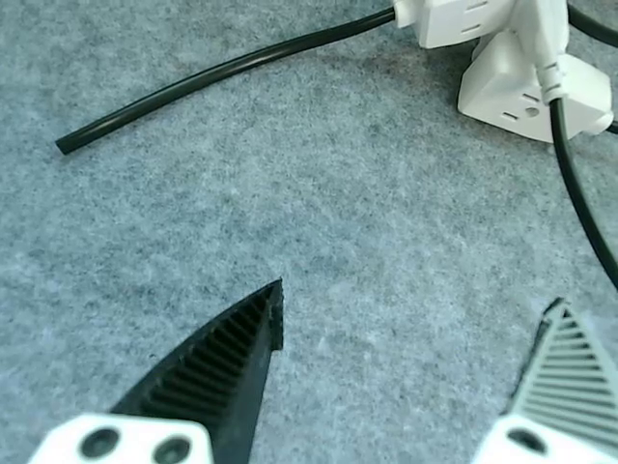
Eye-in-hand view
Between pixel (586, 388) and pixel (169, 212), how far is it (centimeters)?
My estimate is 12.3 centimeters.
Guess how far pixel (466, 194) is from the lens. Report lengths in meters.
I'd say 0.170 meters.
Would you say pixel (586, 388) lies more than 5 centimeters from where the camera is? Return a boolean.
true
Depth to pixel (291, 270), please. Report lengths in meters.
The depth is 0.150 meters.
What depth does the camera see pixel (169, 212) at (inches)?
5.7 inches or so.
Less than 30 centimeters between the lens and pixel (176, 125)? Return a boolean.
true
